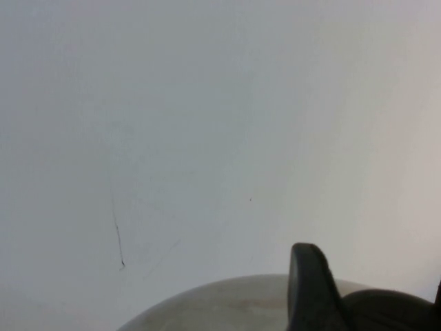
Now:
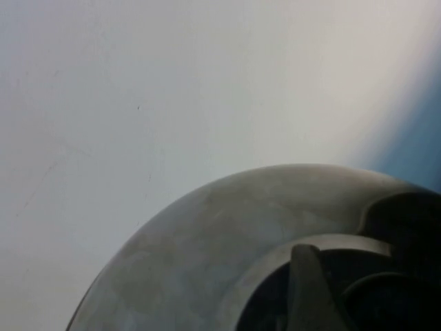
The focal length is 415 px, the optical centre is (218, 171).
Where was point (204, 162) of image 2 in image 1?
hidden
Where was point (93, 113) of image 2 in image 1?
[216, 200]
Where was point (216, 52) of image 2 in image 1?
[323, 154]
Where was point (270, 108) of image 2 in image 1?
[373, 202]
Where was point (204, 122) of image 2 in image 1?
[309, 211]
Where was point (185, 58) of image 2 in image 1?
[296, 159]
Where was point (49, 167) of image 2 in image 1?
[177, 240]
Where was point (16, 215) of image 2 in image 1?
[147, 277]
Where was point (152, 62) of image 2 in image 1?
[268, 162]
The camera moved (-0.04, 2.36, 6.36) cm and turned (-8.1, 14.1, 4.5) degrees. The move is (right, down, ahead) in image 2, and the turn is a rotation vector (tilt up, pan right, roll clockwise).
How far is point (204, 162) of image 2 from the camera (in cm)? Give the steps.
Same point in image 1: hidden, so can't triangulate
Estimated depth ≈ 44.0 cm
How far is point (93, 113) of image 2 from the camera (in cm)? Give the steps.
Same point in image 1: (216, 200)
Lens distortion: small
With the camera's turn undone = (216, 200) rotated by (8.1, -14.1, -4.5) degrees = (112, 145)
Parallax in y = 145 − 113 = 32 px
Pixels from centre = 145 − 171 = -26 px
Depth = (focal length × move down − pixels from centre × move ahead) ÷ parallax = (415 × 2.36 − (-26) × 6.36) ÷ 32 = (979.4 − (-165.36)) ÷ 32 = 1144.76 ÷ 32 = 35.8 cm
